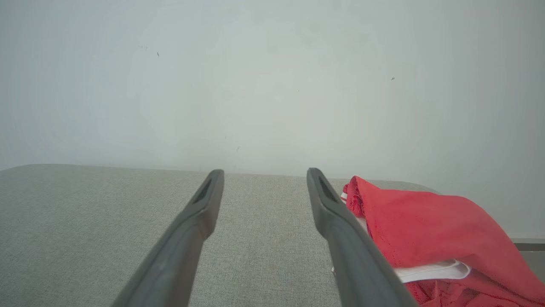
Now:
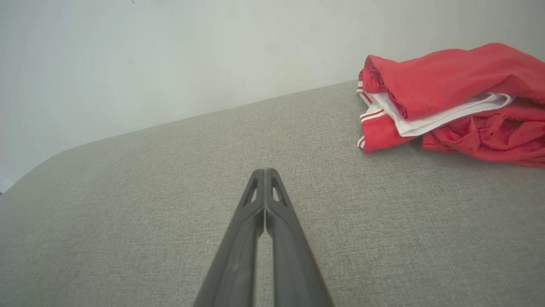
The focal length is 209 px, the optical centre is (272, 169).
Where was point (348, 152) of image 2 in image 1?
[322, 276]
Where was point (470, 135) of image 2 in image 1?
[433, 301]
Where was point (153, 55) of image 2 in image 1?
[161, 105]
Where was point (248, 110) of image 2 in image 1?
[236, 187]
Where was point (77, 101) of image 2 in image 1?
[69, 121]
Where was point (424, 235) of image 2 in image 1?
out of view
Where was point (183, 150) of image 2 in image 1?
[159, 220]
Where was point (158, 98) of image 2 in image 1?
[152, 141]
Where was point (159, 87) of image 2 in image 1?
[157, 133]
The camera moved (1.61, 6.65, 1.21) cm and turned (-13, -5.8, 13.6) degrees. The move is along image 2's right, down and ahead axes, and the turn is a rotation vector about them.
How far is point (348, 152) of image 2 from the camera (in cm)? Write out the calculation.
In image 1: (322, 276)
Lens distortion: small
Without the rotation = (322, 276) rotated by (13, 5.8, -13.6) degrees = (358, 208)
Parallax in y = 208 - 152 = 56 px
Pixels from centre = 208 - 169 = 39 px
Depth = (focal length * move down - pixels from centre * move ahead) / parallax = (209 * 6.65 - 39 * 1.21) / 56 = (1389.85 - 47.19) / 56 = 1342.66 / 56 = 24.0 cm
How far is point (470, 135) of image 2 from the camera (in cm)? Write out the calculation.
In image 1: (433, 301)
Lens distortion: too large to triangulate
Depth by eye ≈ 16.8 cm
